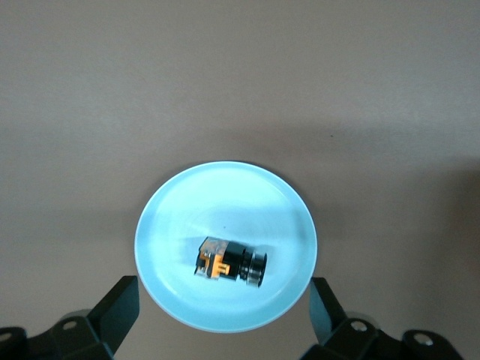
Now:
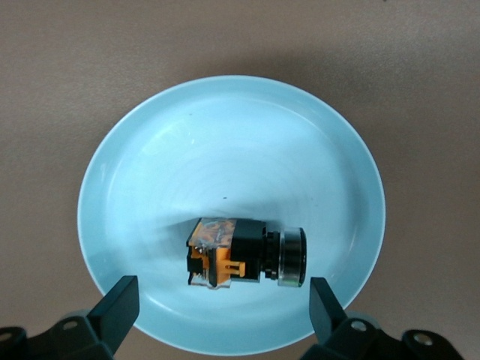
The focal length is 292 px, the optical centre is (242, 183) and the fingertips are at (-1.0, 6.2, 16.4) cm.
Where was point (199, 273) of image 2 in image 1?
[202, 267]
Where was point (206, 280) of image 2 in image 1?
[205, 272]
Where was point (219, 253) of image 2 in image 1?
[216, 258]
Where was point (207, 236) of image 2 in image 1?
[210, 247]
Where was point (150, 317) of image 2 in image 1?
[164, 293]
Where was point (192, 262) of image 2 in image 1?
[199, 260]
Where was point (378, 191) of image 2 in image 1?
[314, 238]
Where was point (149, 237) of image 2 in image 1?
[174, 243]
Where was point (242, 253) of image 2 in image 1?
[229, 260]
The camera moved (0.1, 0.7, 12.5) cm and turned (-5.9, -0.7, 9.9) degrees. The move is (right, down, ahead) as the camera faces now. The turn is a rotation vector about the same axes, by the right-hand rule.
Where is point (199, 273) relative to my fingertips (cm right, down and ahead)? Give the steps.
Match in image 1: (202, 267)
Lens distortion: small
Without the rotation = (202, 267) rotated by (5.9, 0.7, -9.9) degrees = (219, 240)
Parallax in y = 240 − 273 = -33 px
Pixels from centre = 240 − 183 = 57 px
Depth = (focal length × move down − pixels from centre × move ahead) / parallax = (292 × 0.7 − 57 × 12.5) / (-33) = (204.4 − 712.5) / (-33) = -508.1 / (-33) = 15.4 cm
Right of the camera = (x − centre x) × depth / focal length = (199 − 242) × 15.4 / 292 = -2.3 cm
Down from the camera = (y − centre y) × depth / focal length = (273 − 183) × 15.4 / 292 = 4.7 cm
Offset = (right, down, depth) − fingertips = (-2.3, 4.7, 15.4) − (-1.0, 6.2, 16.4) = (-1.3, -1.5, -1.0) cm
Between the fingers? maybe
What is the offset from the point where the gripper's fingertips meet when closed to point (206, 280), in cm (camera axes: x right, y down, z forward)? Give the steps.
Match in image 1: (205, 272)
Lens distortion: small
Without the rotation = (205, 272) rotated by (5.9, 0.7, -9.9) degrees = (222, 245)
Parallax in y = 245 − 280 = -35 px
Pixels from centre = 245 − 183 = 62 px
Depth = (focal length × move down − pixels from centre × move ahead) / parallax = (292 × 0.7 − 62 × 12.5) / (-35) = (204.4 − 775) / (-35) = -570.6 / (-35) = 16.3 cm
Right of the camera = (x − centre x) × depth / focal length = (206 − 242) × 16.3 / 292 = -2.0 cm
Down from the camera = (y − centre y) × depth / focal length = (280 − 183) × 16.3 / 292 = 5.4 cm
Offset = (right, down, depth) − fingertips = (-2.0, 5.4, 16.3) − (-1.0, 6.2, 16.4) = (-1.0, -0.8, -0.1) cm
Between the fingers? yes
